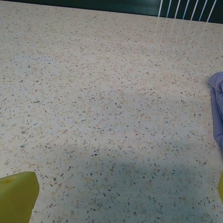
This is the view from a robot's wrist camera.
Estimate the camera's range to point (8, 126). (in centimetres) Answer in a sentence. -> The camera is separated from point (8, 126) by 20.5 cm.
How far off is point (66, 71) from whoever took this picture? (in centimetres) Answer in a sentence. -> The distance between the lens and point (66, 71) is 26.8 cm.
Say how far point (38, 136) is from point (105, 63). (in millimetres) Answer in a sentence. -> The distance separating point (38, 136) and point (105, 63) is roughly 149 mm.
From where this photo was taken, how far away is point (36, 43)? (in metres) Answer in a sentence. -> From the lens, point (36, 43) is about 0.313 m away.
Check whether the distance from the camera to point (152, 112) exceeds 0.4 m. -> no
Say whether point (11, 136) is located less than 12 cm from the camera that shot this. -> no
